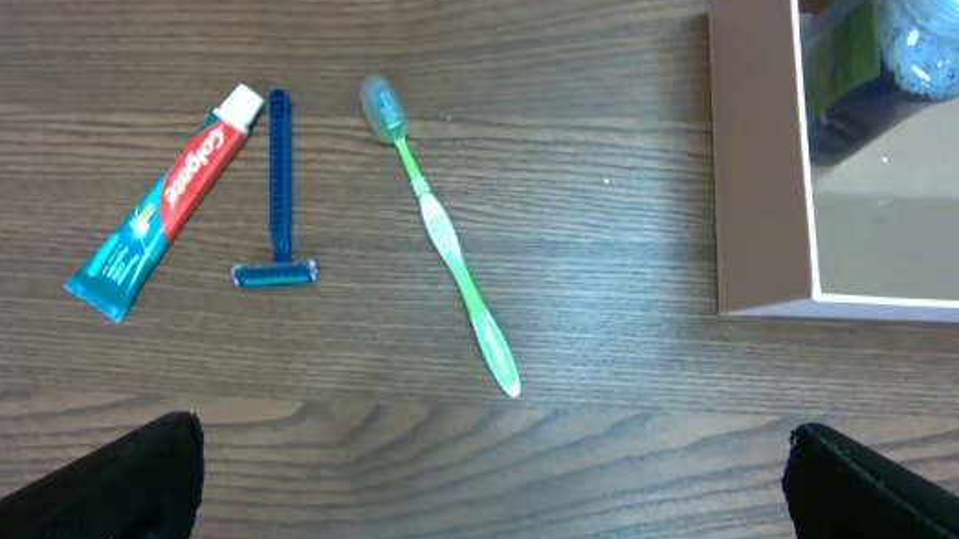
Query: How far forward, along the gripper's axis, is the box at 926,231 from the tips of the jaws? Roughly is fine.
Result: 23 cm ahead.
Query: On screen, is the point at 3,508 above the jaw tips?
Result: No.
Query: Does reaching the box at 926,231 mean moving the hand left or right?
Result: Right.
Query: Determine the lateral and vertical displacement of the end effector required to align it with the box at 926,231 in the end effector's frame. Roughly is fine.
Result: It's 24 cm to the right and 7 cm down in the gripper's frame.
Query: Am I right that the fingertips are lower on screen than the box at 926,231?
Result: Yes.
